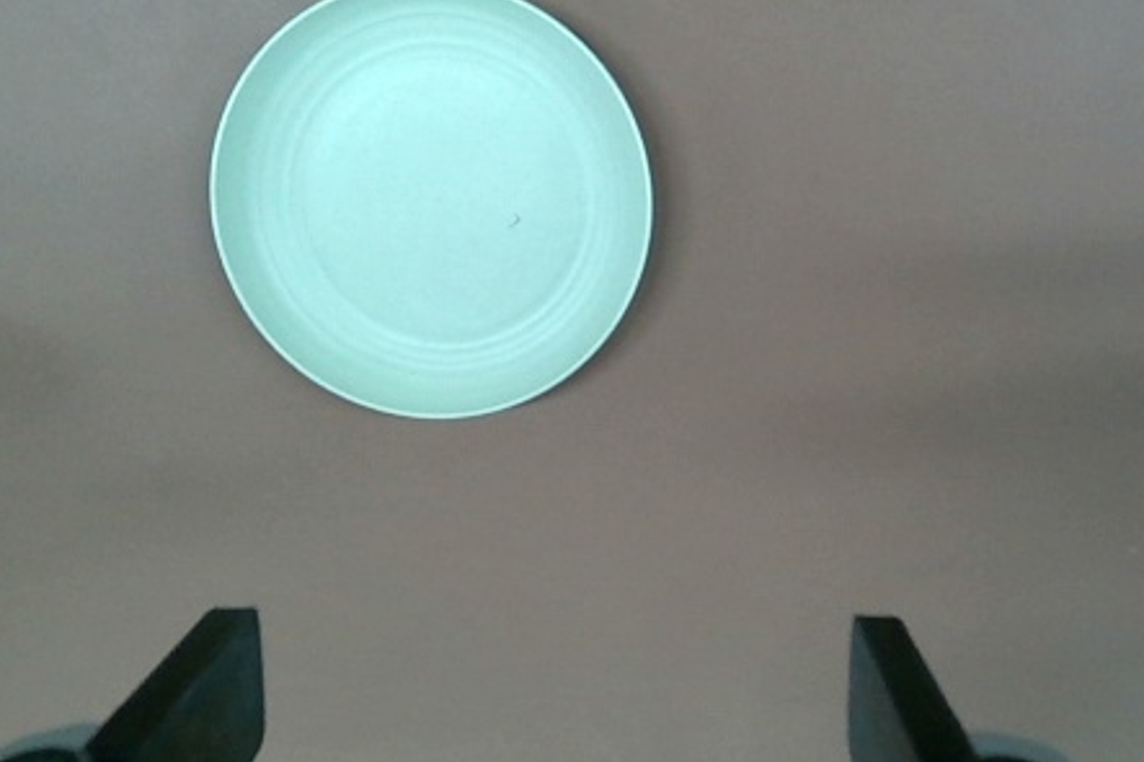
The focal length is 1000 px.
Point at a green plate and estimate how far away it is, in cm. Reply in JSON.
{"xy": [432, 192], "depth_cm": 53.0}
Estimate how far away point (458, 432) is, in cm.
55.8
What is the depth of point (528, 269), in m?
0.535
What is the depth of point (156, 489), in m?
0.570
